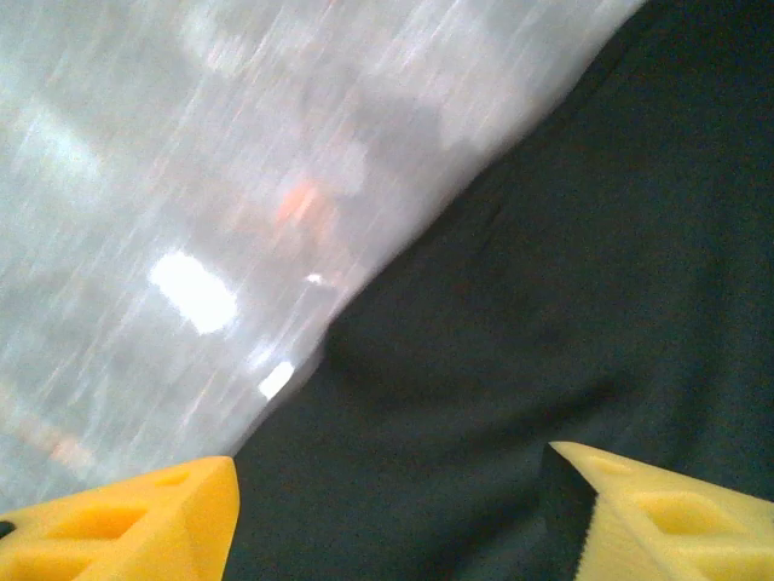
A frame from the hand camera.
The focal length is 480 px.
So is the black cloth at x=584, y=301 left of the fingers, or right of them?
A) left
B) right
B
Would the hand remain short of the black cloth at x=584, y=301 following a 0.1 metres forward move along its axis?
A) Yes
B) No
B
